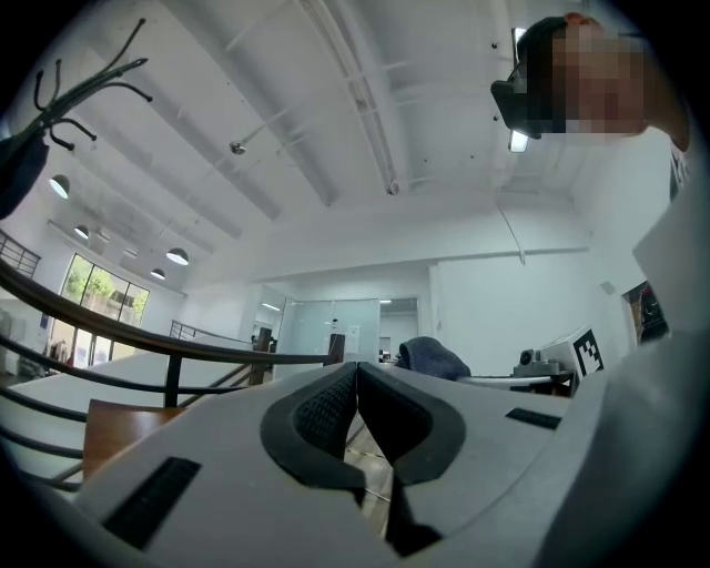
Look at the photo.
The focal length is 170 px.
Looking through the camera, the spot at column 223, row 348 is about 90.6 cm away.
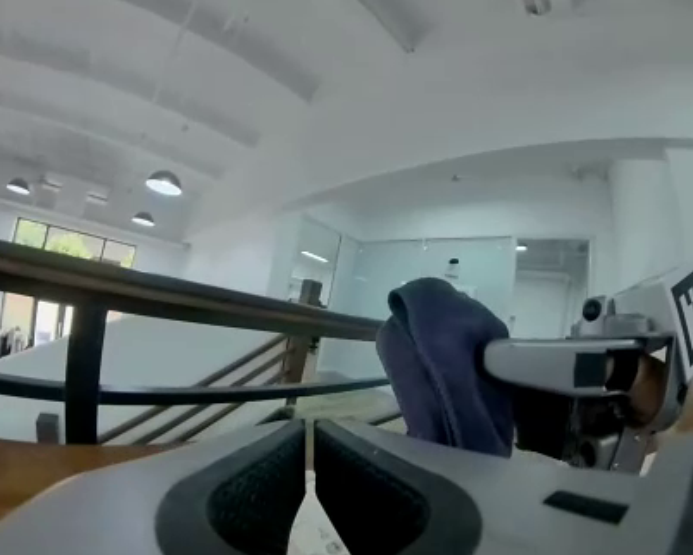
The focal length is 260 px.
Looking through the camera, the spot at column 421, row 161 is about 257.4 cm away.
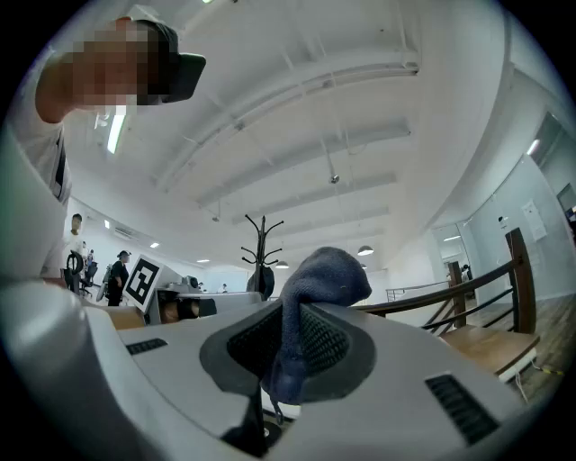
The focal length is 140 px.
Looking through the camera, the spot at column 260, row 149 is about 318.4 cm away.
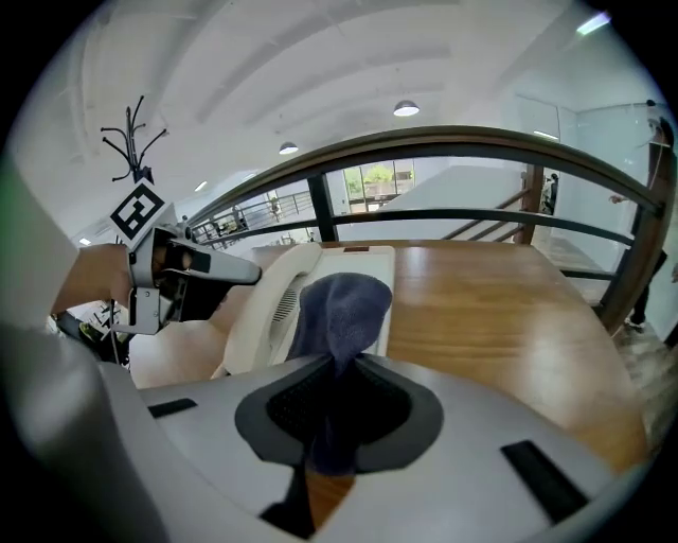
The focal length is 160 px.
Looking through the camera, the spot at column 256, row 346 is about 13.9 cm away.
